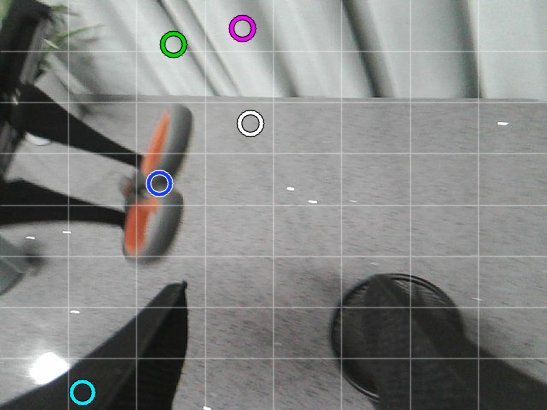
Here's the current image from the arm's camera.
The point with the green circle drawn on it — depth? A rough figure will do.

32 inches

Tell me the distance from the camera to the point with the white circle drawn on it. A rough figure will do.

28 inches

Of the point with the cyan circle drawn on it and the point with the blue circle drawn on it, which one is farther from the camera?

the point with the blue circle drawn on it

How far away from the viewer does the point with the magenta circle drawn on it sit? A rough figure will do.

27 inches

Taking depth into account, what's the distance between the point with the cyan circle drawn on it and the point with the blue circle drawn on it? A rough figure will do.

6 inches

